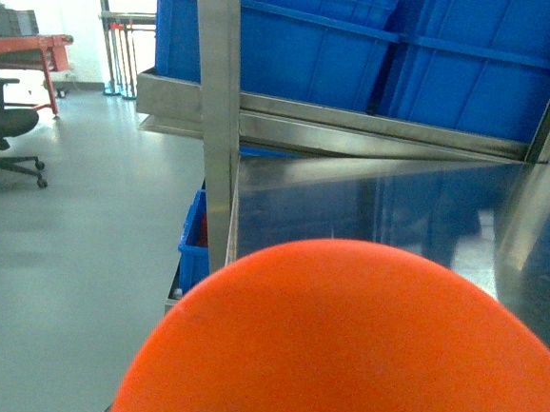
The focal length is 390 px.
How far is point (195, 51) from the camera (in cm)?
73.1
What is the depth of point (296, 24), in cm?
72.8
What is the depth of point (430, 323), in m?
0.07
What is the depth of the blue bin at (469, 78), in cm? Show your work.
Actual size ≈ 15.2 cm
Edges: (460, 129), (475, 47)
Apparent size = √((475 - 460)² + (129 - 47)²) = 83 px
Depth = focal length × actual size / apparent size = 390 × 15.2 / 83 = 71.4 cm
